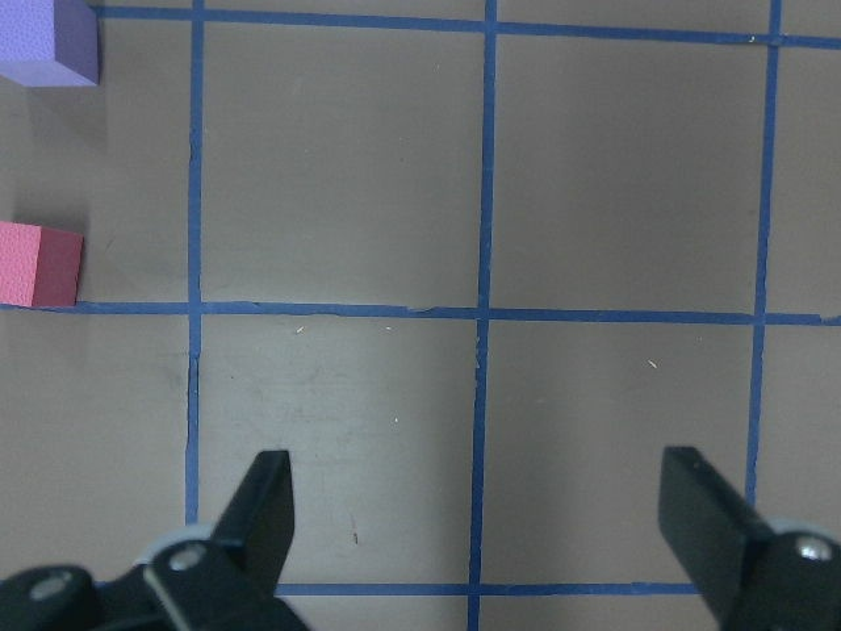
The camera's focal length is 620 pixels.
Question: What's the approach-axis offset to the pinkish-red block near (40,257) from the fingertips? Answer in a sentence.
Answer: In the gripper's forward direction, the gap from the tips to the pinkish-red block near (40,257) measures 11.5 in.

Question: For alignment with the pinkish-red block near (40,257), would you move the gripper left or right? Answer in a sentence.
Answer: The pinkish-red block near (40,257) is positioned to the gripper's left.

